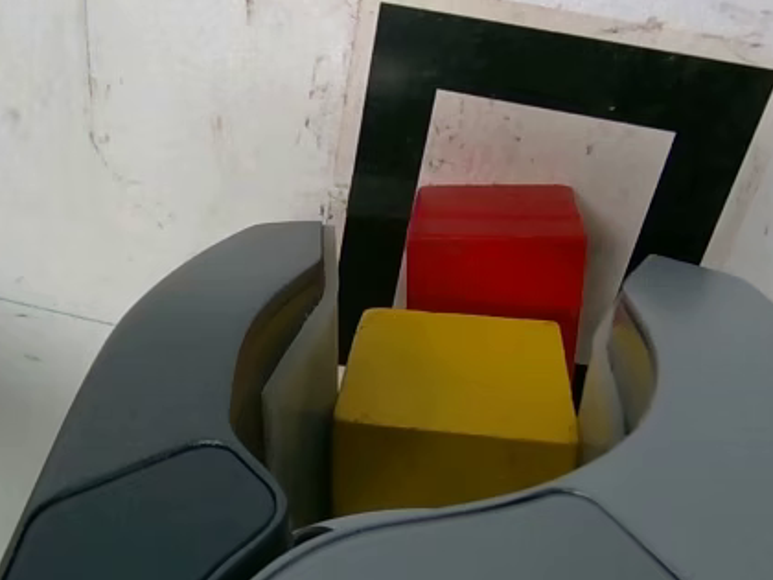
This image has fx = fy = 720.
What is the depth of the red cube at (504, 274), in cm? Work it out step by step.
Actual size ≈ 4.0 cm
Opposite edges: (405, 264), (584, 282)
Apparent size = sqrt((584 - 405)^2 + (282 - 264)^2) = 180 px
Depth = focal length * actual size / apparent size = 720 * 4.0 / 180 = 16.0 cm
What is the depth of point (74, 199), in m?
0.222
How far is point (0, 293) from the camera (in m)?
0.243
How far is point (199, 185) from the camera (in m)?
0.211
